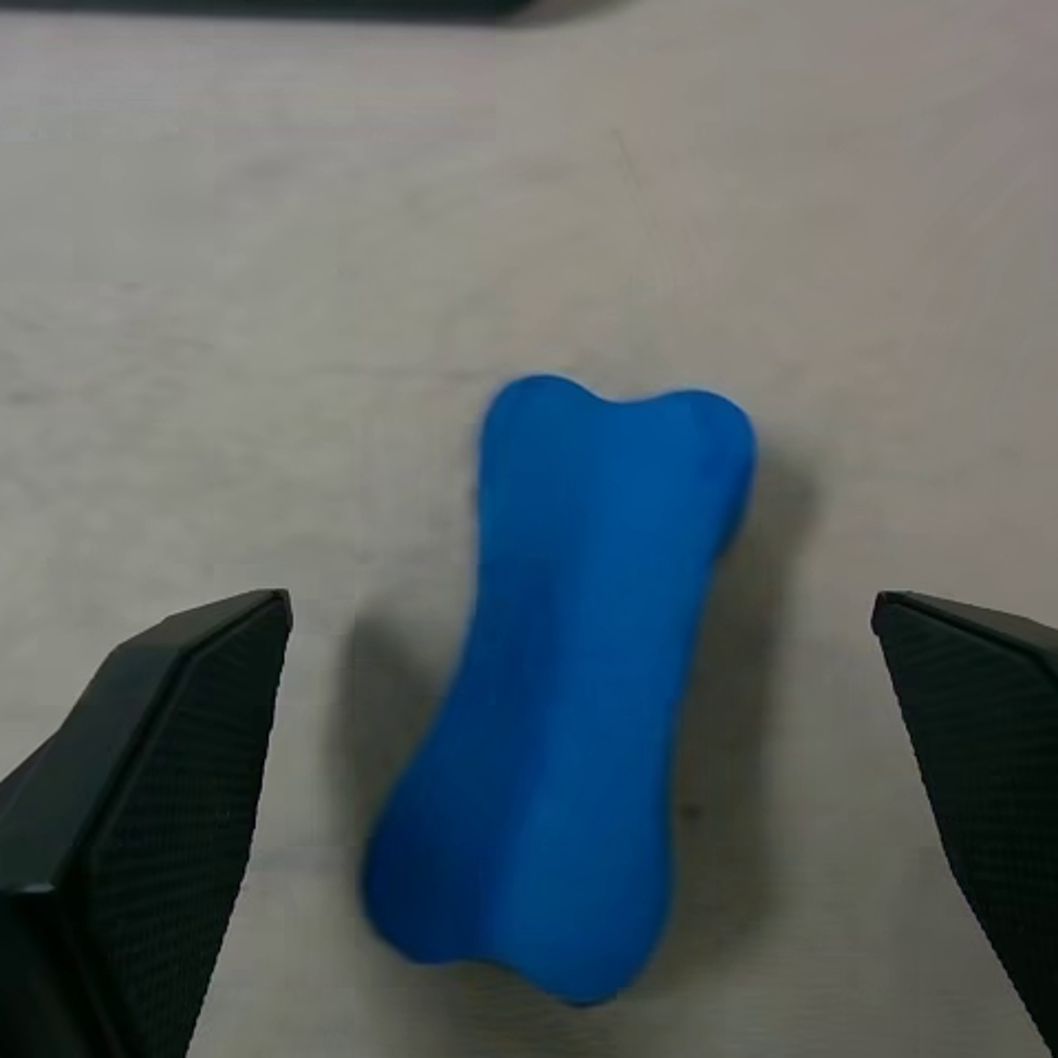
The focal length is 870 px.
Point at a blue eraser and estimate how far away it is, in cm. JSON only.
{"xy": [523, 832], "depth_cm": 9.3}
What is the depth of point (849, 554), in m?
0.119
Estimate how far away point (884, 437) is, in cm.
12.8
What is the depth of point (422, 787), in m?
0.102
